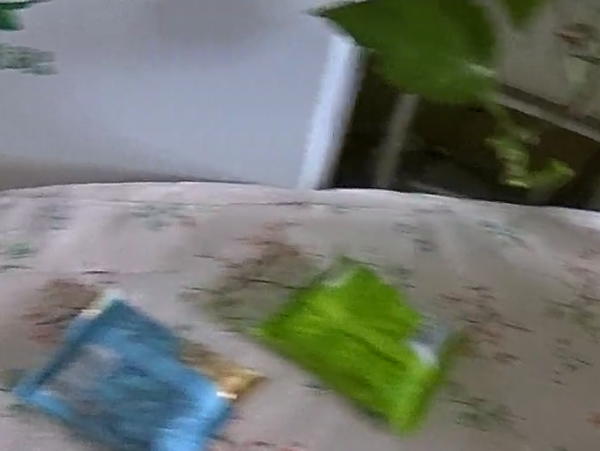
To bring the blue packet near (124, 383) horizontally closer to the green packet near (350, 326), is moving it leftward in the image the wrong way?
Yes
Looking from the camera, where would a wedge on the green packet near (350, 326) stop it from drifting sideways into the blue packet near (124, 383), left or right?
Left
